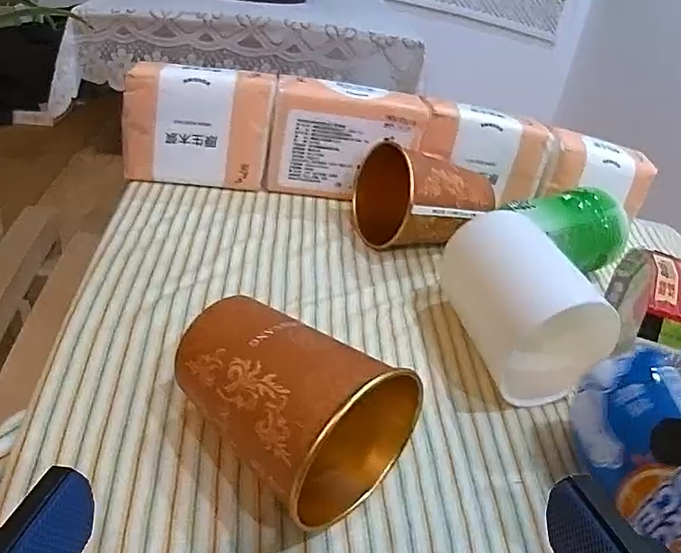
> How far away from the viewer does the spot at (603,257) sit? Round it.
Approximately 39 cm.
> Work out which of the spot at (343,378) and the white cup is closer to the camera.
That's the spot at (343,378).
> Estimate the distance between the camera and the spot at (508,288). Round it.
About 27 cm.
